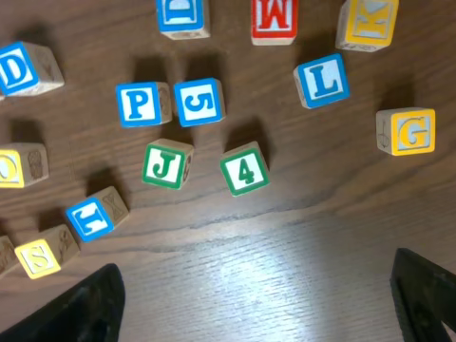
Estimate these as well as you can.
Query: Question for the scene: gripper goes 30 centimetres ahead in its facing direction — is the green-edged cube at (x=169, y=153) still beyond it? Write 1 for yes and 0 for no.
Result: 0
Query: How far would my fingertips travel in a straight line to get to the wooden cube at (x=45, y=253)? Answer in a sentence.
Result: The wooden cube at (x=45, y=253) sits 23.1 centimetres from the gripper's fingertips.
Query: Quick one: fingertip distance to the wooden block at (x=15, y=161)? Answer in a sentence.
Result: The wooden block at (x=15, y=161) is located 22.9 centimetres from the end effector's fingertips.
